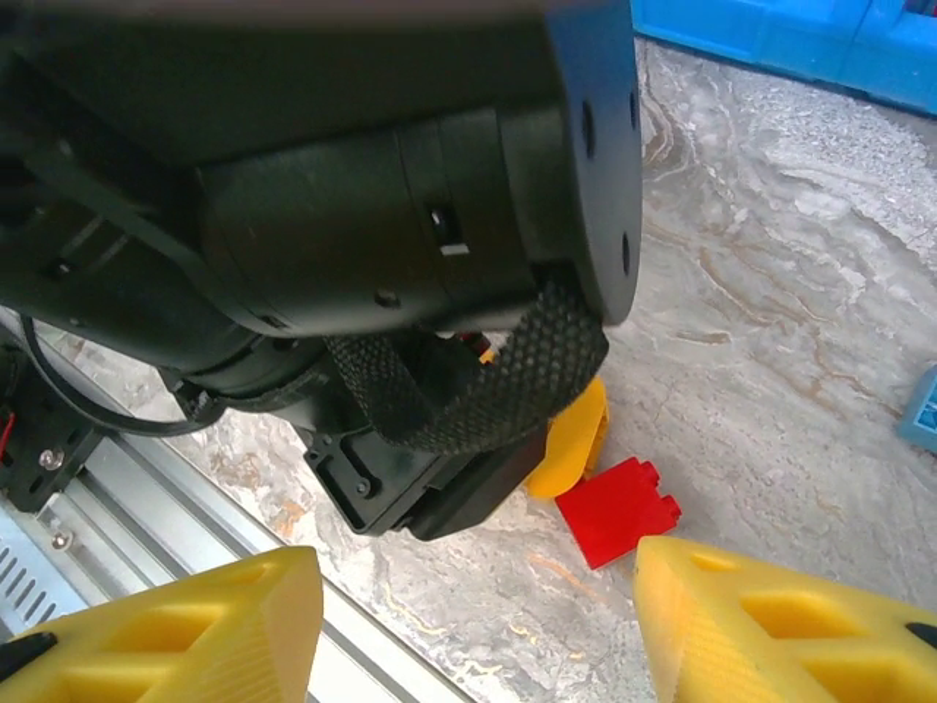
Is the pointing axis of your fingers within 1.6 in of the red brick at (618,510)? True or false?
false

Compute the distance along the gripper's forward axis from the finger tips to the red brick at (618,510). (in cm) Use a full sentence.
The red brick at (618,510) lies ahead of the gripper tips, along the gripper axis, by 11.1 cm.

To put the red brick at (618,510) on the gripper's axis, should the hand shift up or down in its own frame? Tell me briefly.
Move down.

